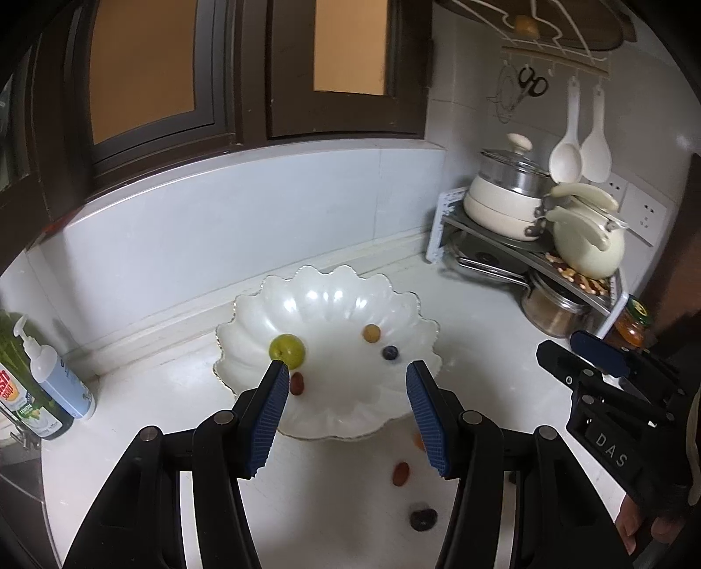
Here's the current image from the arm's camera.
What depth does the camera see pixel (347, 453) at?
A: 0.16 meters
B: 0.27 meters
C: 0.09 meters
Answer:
B
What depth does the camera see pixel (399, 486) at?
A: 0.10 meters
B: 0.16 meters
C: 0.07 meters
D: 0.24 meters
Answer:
D
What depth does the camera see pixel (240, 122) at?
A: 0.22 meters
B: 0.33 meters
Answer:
B
